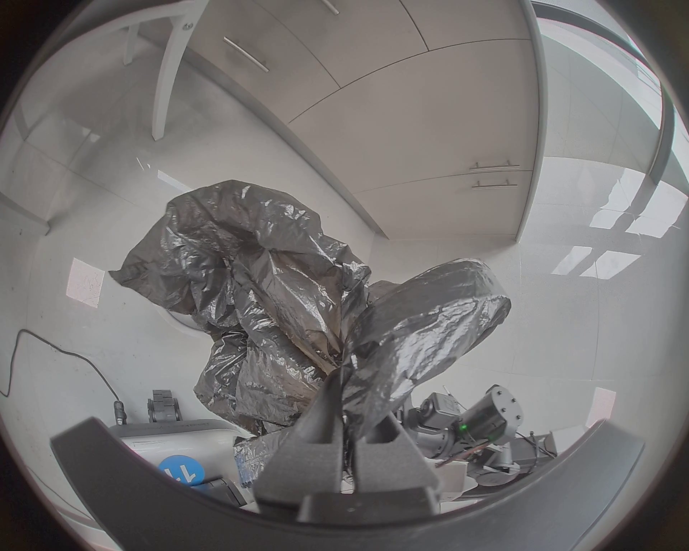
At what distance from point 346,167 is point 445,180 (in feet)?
1.129

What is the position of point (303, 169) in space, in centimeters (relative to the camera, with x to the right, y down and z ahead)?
(-16.3, -42.6, 67.9)

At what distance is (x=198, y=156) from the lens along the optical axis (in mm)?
379

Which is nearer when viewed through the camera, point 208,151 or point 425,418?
point 425,418

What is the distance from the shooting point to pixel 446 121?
34.3 cm

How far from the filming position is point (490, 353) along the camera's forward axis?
58.8 cm

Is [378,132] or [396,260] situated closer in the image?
[378,132]

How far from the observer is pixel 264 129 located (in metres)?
0.519

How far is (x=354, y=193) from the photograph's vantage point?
0.747 metres

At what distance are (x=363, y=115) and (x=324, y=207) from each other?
0.432 metres

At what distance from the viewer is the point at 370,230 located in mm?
1102

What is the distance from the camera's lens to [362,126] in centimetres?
43.2

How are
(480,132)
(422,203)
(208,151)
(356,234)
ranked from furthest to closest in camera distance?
(356,234), (422,203), (208,151), (480,132)

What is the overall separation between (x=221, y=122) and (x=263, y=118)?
15.7 centimetres

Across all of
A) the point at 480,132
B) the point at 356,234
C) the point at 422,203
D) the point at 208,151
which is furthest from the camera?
the point at 356,234

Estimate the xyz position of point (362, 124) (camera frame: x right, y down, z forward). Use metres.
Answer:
(0.051, -0.416, 0.427)

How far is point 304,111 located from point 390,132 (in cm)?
25.2

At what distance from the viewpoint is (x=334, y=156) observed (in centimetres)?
56.9

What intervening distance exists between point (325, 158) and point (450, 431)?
2.497ft

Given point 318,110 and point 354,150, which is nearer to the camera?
point 318,110

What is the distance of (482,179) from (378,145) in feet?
1.138

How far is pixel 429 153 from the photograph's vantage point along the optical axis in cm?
45.7

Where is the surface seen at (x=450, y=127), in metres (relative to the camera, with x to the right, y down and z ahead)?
(0.270, -0.374, 0.352)
